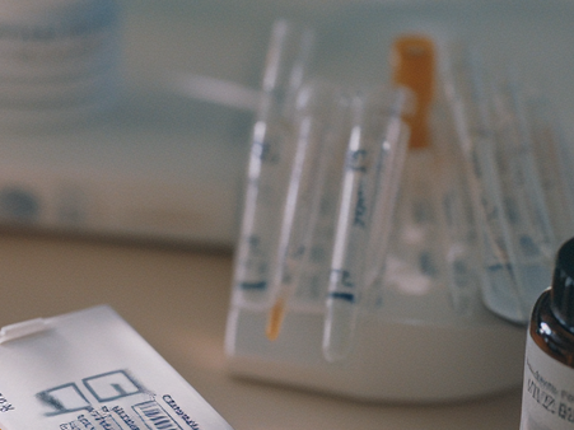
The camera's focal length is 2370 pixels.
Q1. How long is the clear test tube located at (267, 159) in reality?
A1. 7cm.

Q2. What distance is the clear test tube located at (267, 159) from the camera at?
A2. 59cm.

